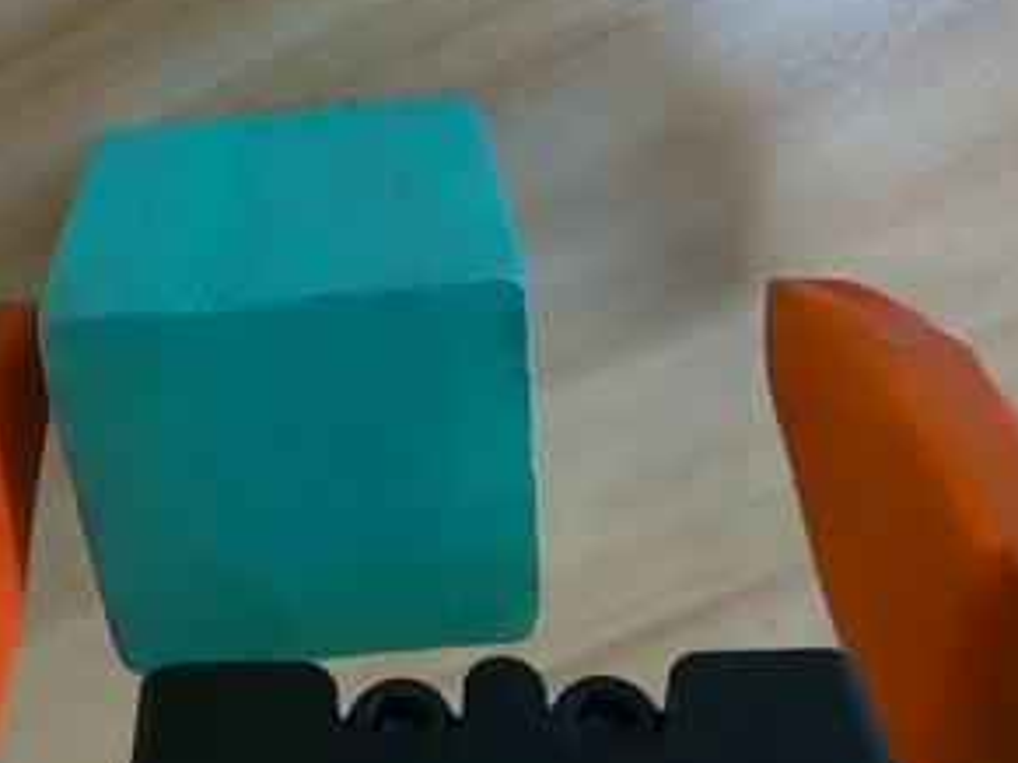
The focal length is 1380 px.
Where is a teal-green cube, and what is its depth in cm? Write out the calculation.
Pixel: (285, 334)
Endpoints: (54, 403), (525, 365)
Span in the image = sqrt((525 - 54)^2 + (403 - 365)^2) = 473 px
Physical span ≈ 3.9 cm
Depth = focal length * physical span / span in the image = 1380 * 3.9 / 473 = 11.4 cm
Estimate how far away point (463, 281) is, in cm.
11.2
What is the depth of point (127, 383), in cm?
11.1
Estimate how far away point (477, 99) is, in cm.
14.8
